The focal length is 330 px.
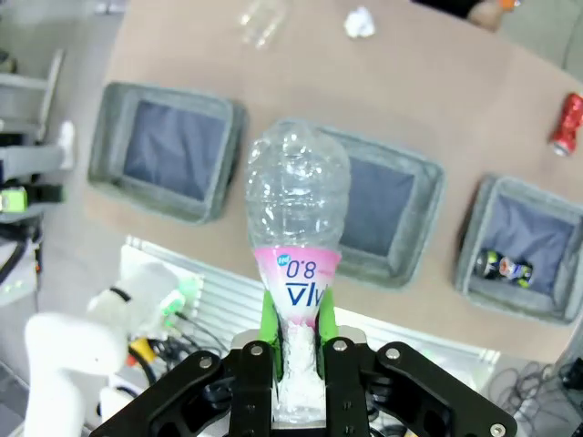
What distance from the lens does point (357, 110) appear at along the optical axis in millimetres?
550

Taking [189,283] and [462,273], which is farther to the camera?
[189,283]

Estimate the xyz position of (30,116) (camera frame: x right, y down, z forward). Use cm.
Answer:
(-172.9, -74.0, 166.7)

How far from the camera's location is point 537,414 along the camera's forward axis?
140.5 cm

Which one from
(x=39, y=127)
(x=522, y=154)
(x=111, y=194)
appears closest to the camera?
(x=522, y=154)

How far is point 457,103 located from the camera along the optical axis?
0.514 metres

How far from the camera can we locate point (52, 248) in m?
1.850

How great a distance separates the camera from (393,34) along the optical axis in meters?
0.510

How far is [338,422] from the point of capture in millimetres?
74

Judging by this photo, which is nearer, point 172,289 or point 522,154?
point 522,154

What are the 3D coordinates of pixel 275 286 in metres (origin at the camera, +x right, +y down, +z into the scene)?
(-0.005, 0.022, 0.124)

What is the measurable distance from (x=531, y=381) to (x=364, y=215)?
5.961 ft

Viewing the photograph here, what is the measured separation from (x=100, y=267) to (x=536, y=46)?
269.9 centimetres

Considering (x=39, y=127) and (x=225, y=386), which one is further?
(x=39, y=127)

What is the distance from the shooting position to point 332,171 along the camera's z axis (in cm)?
13.4

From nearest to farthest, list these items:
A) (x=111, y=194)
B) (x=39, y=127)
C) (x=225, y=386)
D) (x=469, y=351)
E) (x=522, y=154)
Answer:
(x=225, y=386), (x=522, y=154), (x=111, y=194), (x=469, y=351), (x=39, y=127)

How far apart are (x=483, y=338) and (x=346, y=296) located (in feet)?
1.020

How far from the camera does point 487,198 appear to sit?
481mm

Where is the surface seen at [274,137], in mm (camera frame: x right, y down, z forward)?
(-6, -37, 136)

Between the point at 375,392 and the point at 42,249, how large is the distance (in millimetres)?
2489

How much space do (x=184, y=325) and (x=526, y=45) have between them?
188.1 cm

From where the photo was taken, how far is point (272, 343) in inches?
4.37

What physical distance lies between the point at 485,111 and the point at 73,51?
2.192 metres
